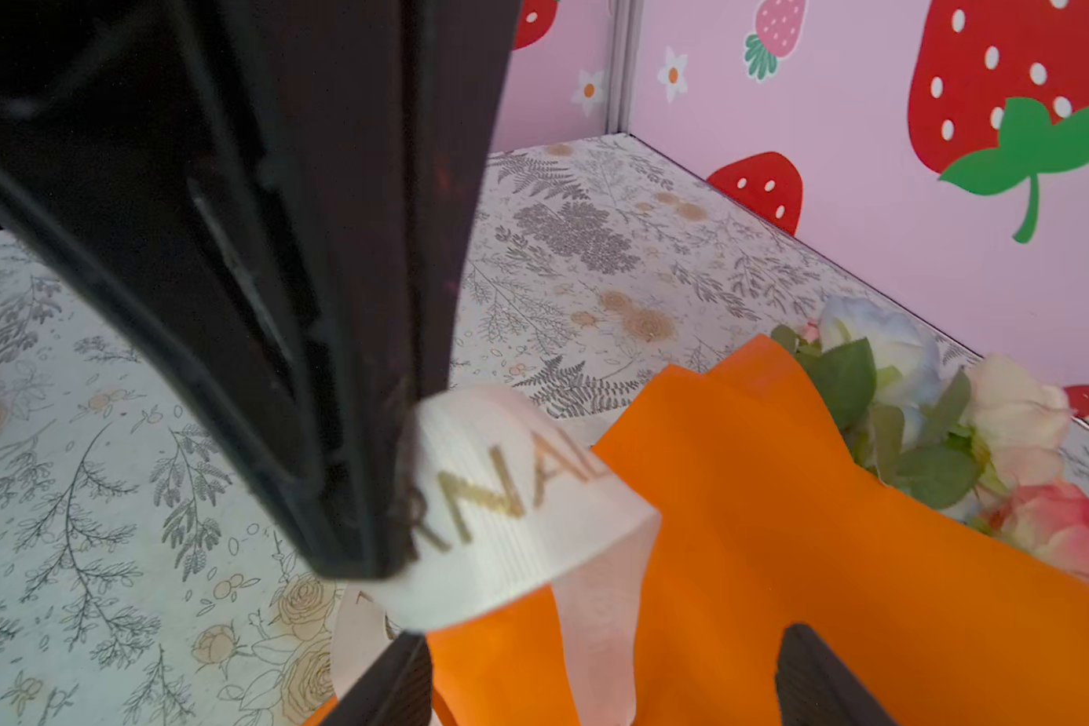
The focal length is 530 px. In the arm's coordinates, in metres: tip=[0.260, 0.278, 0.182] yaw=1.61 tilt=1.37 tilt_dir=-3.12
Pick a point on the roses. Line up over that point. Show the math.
Roses: pixel (1018, 422)
Going straight down, the gripper lands at: (598, 660)
Error right in the image ≈ 0.252 m
Error up in the image ≈ 0.171 m
Image right, in the arm's axes = (cos(yaw), sin(yaw)) = (cos(1.61), sin(1.61)) = (-0.039, 0.999)
Image up, in the arm's axes = (-sin(yaw), cos(yaw)) = (-0.999, -0.039)
Move = error right * image right + error up * image up = 0.252 * (-0.039, 0.999) + 0.171 * (-0.999, -0.039) = (-0.181, 0.245) m
Goal = tip + move = (0.260, 0.278) + (-0.181, 0.245) = (0.079, 0.523) m
Distance to move = sqrt((-0.181)^2 + 0.245^2) = 0.305 m
Lined up before the move (within 0.02 m)? 0.305 >= 0.02, so no
